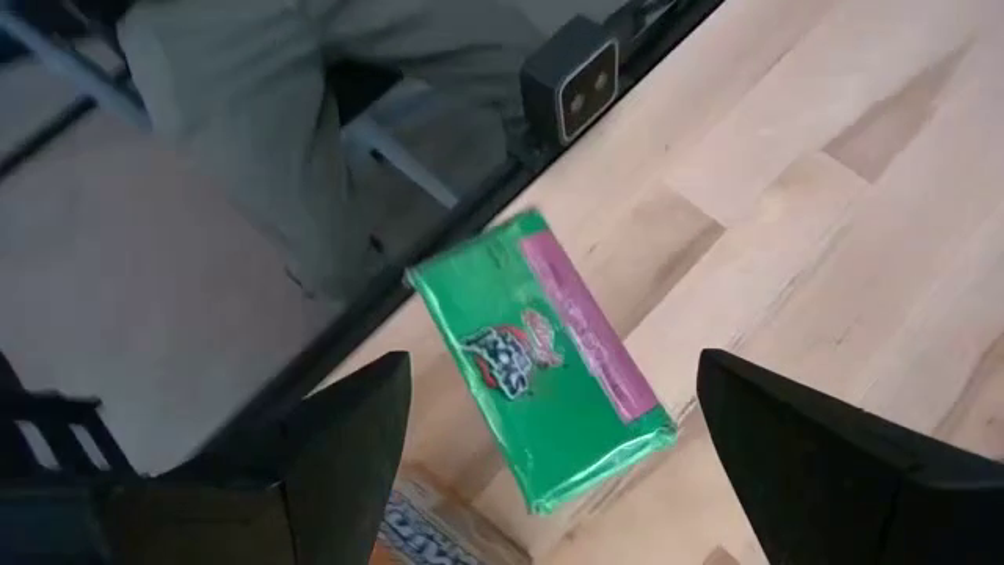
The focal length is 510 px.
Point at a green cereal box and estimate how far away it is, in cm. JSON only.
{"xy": [540, 369], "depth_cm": 13.5}
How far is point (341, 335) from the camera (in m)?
0.274
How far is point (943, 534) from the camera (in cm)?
5.3
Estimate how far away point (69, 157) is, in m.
1.259
